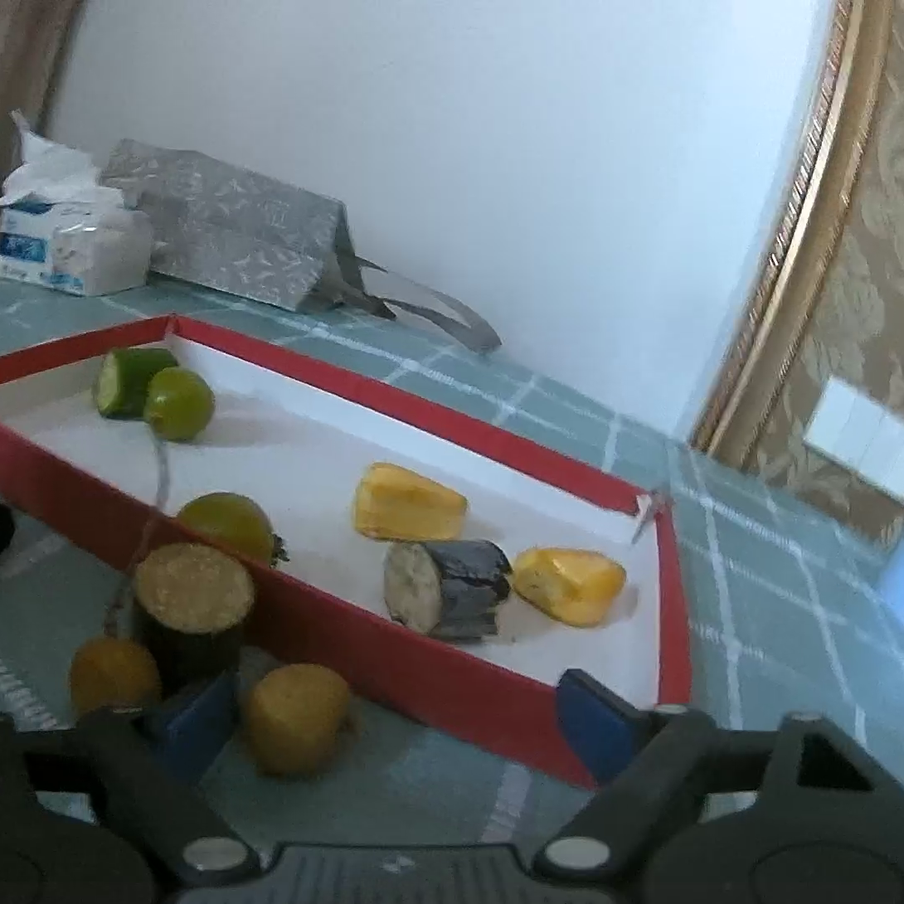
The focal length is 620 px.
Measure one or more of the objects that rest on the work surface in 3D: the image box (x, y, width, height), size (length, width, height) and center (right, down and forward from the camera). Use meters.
1. brown round fruit: [244, 664, 107, 112]; [0.024, 0.021, 0.025]; [-0.041, 0.071, 0.142] m

